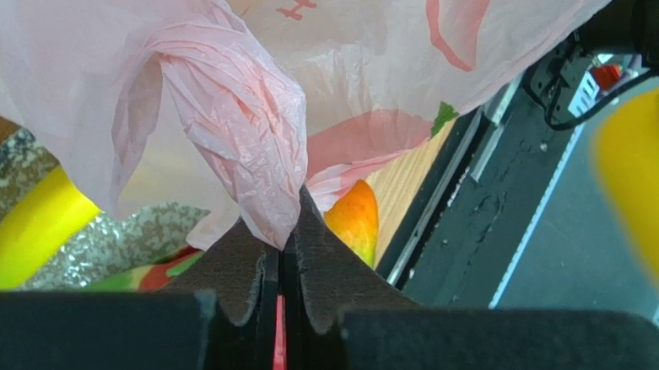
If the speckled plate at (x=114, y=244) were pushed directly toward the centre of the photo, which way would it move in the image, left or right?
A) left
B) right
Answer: B
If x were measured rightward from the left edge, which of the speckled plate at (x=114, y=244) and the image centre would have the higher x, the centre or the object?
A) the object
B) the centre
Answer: B
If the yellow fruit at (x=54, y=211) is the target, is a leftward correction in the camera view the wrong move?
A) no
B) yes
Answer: A
